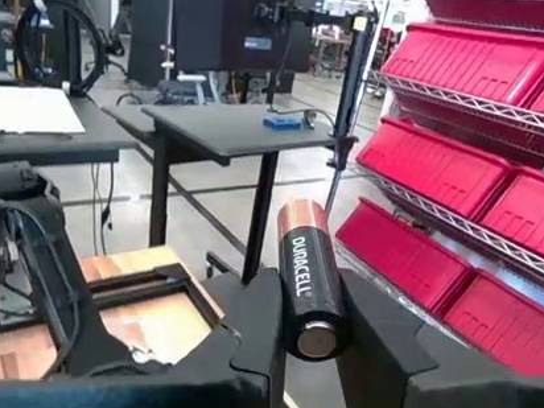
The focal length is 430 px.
the Duracell battery at (x=305, y=281) to the point at (x=217, y=227) straight line	263 centimeters.
the Duracell battery at (x=305, y=281) depth value	9 centimeters.
camera depth of the point at (x=444, y=139)	141 centimeters.
the point at (x=289, y=244) depth from viewpoint	11 centimeters.
distant one of the point at (x=37, y=359), the point at (x=263, y=163)	The point at (x=263, y=163).
